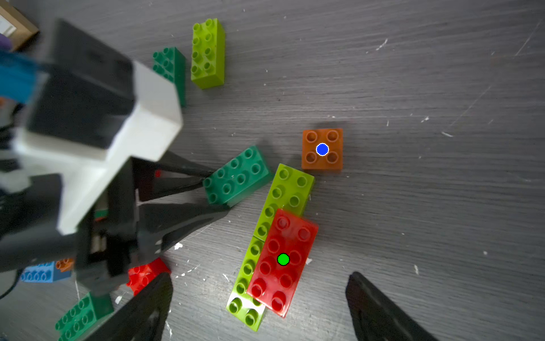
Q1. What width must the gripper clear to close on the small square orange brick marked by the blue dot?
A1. 3 cm

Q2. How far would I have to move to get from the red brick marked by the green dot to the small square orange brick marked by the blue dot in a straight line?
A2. 9 cm

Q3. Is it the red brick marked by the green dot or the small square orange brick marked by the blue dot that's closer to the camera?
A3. the red brick

